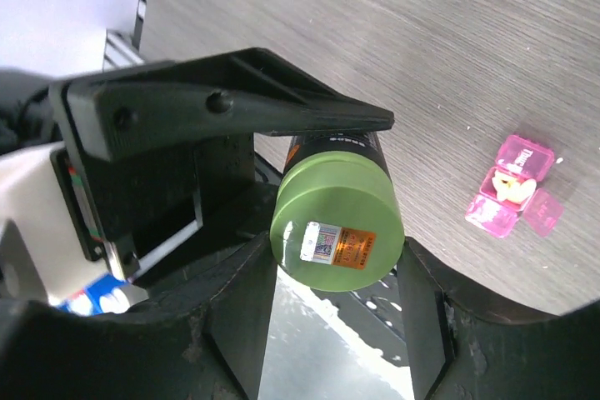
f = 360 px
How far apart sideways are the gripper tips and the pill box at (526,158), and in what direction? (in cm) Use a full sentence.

The left/right gap between the gripper fingers and the pill box at (526,158) measures 15.1 cm to the right.

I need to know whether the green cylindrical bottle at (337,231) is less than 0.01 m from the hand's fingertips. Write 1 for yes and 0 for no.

0

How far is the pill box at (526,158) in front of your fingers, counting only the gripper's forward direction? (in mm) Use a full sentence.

The axial distance from the jaws to the pill box at (526,158) is 130 mm.

